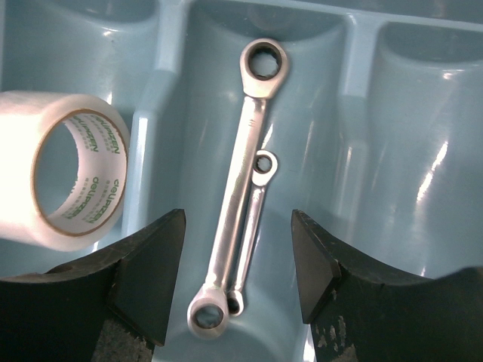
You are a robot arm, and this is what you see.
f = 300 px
Input: Which side, left or right, should the arm veer to deliberately nudge the tape roll?
Output: left
Input: If the photo were rotated 360 degrees, which side would the tape roll end up on, left or right?
Output: left
